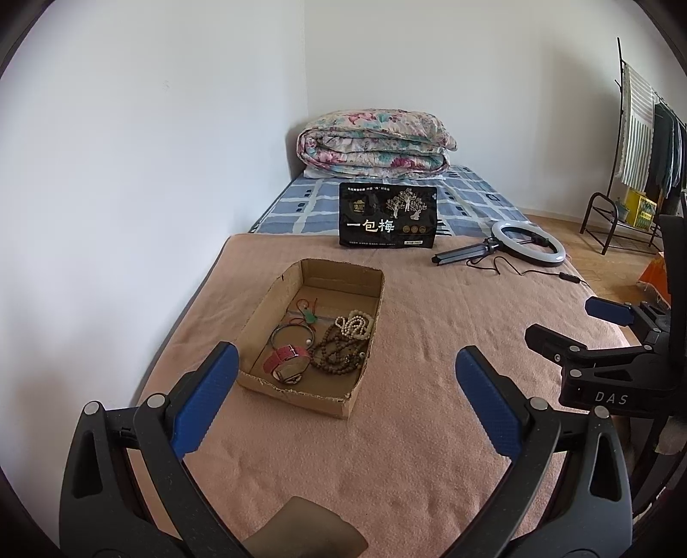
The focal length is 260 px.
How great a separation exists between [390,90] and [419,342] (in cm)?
152.6

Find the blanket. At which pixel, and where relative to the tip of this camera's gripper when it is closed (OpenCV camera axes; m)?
[430, 326], offset (0.146, 0.062, 0.298)

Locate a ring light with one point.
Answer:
(527, 241)

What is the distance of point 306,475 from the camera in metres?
0.238

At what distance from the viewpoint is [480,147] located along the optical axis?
146.2 cm

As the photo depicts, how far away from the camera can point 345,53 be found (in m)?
1.193

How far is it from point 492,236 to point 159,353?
2.852ft

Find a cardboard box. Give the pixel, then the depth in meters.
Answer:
(275, 326), 0.427 meters

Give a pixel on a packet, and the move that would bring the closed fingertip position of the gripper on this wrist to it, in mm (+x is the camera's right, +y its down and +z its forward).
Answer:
(387,216), offset (102, -160, 477)

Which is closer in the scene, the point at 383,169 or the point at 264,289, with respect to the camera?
the point at 264,289

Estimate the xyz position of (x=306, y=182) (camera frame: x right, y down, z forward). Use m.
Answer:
(-0.175, -0.405, 1.174)

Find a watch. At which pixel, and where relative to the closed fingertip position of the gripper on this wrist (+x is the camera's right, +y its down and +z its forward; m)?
(287, 361), offset (-0.073, 0.081, 0.187)

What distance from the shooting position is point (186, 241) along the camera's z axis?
48.0 centimetres

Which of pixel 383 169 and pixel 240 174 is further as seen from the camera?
pixel 383 169

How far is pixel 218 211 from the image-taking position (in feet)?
1.980

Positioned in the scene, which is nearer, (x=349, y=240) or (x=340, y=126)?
(x=349, y=240)

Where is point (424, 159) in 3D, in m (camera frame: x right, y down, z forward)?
(0.379, -0.525, 1.142)

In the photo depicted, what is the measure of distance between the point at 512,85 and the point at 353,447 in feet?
6.624

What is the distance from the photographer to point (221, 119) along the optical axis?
54.8 cm

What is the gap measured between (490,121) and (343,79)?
38.66 inches

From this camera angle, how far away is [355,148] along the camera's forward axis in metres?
1.118

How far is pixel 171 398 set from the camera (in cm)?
6.6
